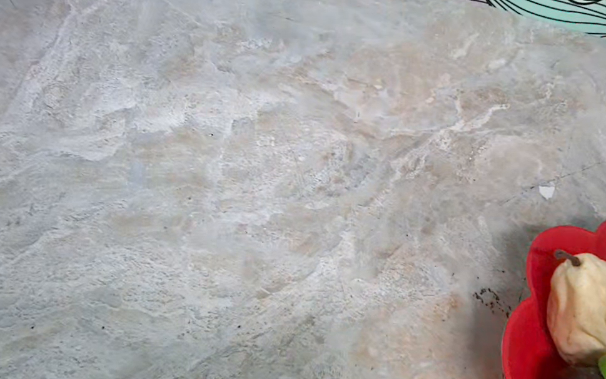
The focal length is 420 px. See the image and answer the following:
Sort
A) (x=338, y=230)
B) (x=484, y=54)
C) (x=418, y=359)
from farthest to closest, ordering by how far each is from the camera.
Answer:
(x=484, y=54)
(x=338, y=230)
(x=418, y=359)

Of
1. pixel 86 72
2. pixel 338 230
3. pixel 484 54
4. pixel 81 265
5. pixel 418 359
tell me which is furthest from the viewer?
pixel 484 54

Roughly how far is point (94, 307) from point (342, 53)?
0.985ft

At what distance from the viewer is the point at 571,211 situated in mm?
349

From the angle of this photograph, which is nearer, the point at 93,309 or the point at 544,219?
the point at 93,309

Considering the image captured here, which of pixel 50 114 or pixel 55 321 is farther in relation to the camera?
pixel 50 114

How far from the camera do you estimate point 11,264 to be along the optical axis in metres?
0.29

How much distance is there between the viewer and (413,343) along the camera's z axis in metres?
0.27

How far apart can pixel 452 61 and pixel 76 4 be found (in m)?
0.36

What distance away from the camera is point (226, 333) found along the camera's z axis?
0.878 ft

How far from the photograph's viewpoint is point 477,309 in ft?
0.93

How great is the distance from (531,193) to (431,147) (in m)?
0.10

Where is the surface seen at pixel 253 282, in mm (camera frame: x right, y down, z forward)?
(-29, 57, 288)

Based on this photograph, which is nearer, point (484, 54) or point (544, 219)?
point (544, 219)

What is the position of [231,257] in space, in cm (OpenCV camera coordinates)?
(-4.4, 4.3, 29.7)

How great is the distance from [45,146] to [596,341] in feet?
1.25

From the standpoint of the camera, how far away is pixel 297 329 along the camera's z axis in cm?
27.0

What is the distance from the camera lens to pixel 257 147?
0.35 metres

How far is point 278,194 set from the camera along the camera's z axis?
1.086 feet

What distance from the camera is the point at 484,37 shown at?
50.4 cm

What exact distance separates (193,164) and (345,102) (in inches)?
5.68

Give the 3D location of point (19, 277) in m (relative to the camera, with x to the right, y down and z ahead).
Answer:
(-0.153, 0.048, 0.281)

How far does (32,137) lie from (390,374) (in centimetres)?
28.3
